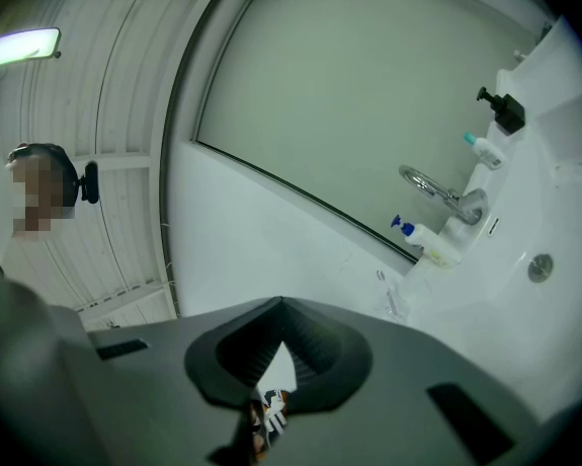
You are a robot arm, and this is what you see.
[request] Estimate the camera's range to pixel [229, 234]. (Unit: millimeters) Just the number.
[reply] 833
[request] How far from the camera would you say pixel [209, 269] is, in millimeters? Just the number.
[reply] 1101
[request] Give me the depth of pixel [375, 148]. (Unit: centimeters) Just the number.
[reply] 51.1
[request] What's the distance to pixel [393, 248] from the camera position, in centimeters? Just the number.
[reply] 59.2
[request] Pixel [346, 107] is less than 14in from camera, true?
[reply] no
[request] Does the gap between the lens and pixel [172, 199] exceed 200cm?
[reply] no
